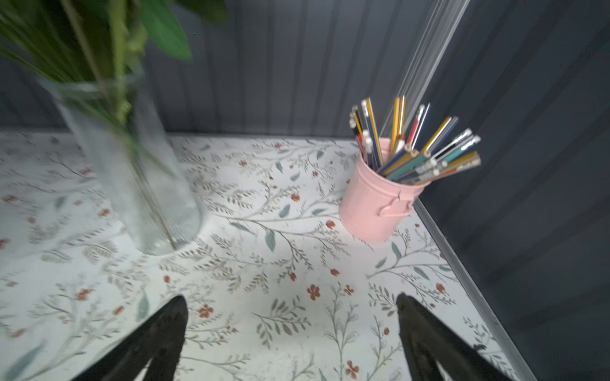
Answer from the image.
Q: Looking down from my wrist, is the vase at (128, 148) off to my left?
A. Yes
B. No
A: A
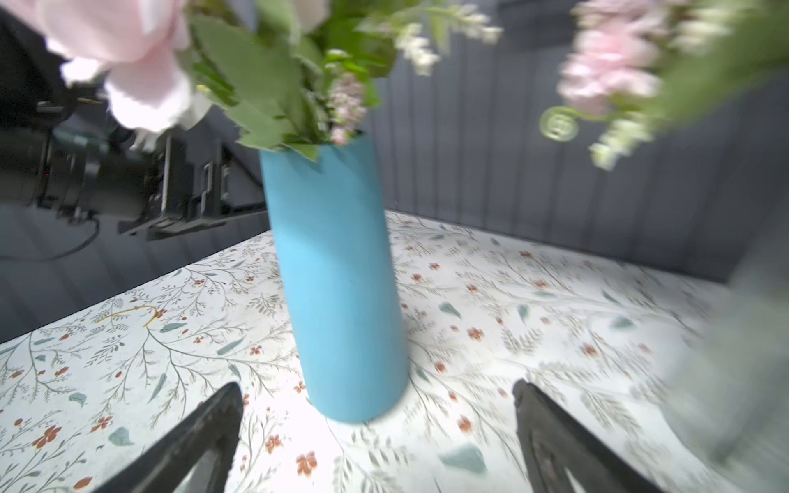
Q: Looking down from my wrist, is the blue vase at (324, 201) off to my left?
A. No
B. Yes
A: B
